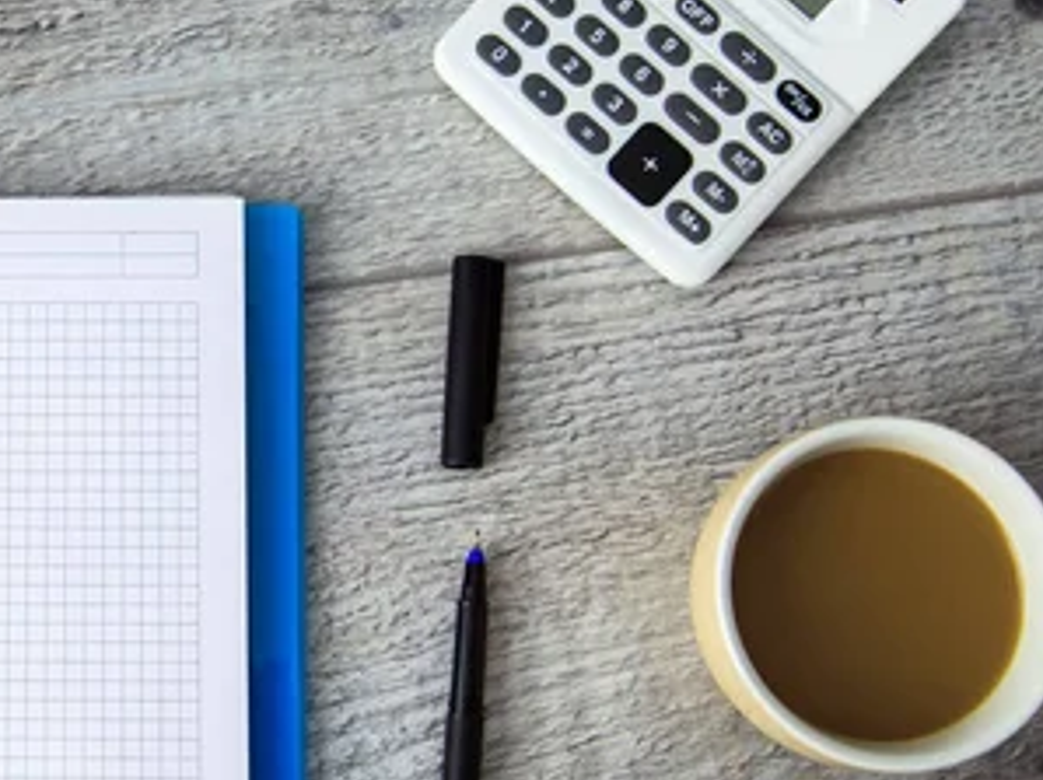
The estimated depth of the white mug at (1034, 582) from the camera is 67.3 cm.
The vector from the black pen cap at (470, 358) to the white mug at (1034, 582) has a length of 15.2 cm.
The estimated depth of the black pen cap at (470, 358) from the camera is 71.3 cm.
